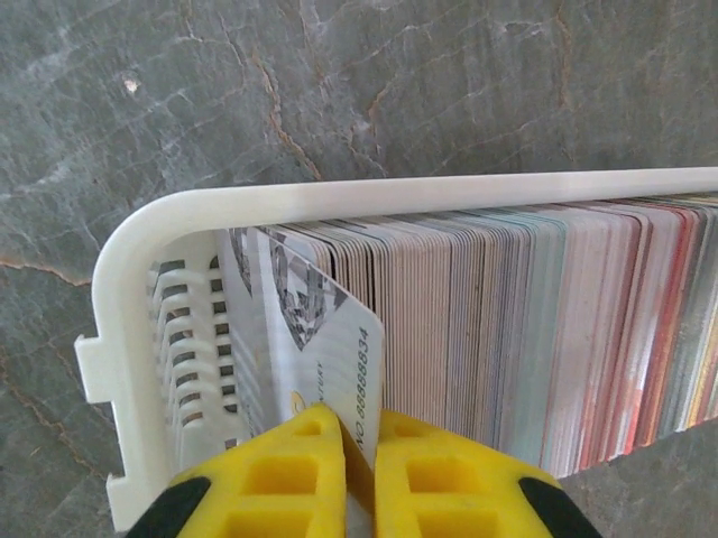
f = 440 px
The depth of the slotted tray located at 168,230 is 8.4 centimetres.
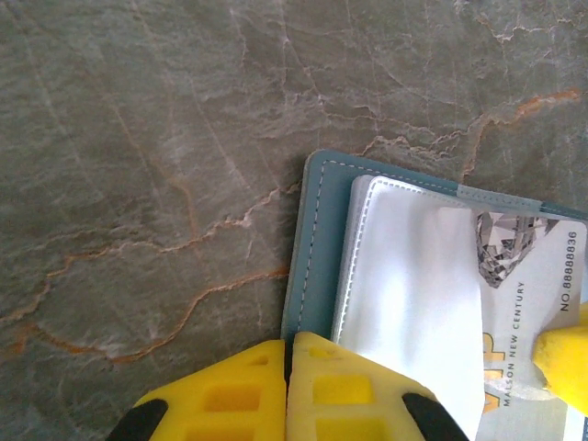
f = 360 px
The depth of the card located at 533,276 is 11.0 centimetres.
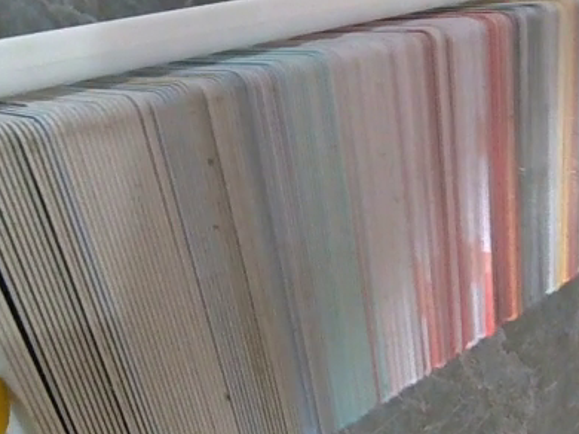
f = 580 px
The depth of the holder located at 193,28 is 10.2 centimetres.
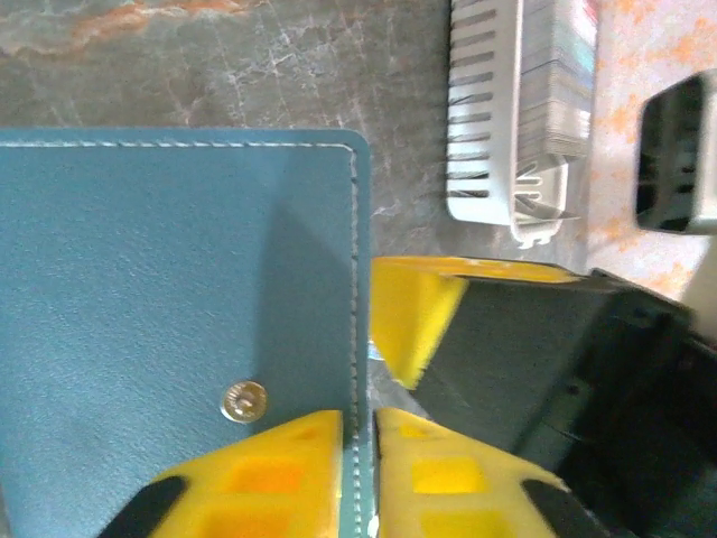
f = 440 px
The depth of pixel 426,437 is 7.6 centimetres.
